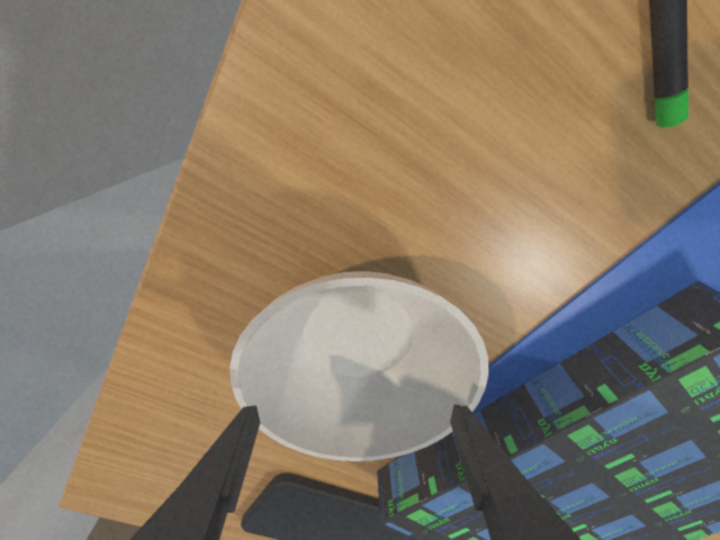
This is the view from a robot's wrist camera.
range the box located at 595,438 to the bowl located at 359,367 (cm) ... 11.6
the spot at pixel 412,262 vs the bowl located at 359,367 nearer ... spot at pixel 412,262
depth reading for the phone located at 315,512 (cm) ... 22.7
depth to the box located at 595,438 (cm) ... 15.2
the spot at pixel 145,278 depth value (cm) ... 14.1
the spot at pixel 55,349 z-depth (cm) ... 138.2
relative depth the spot at pixel 351,505 wrt the spot at pixel 245,68 (cm) ... 11.9
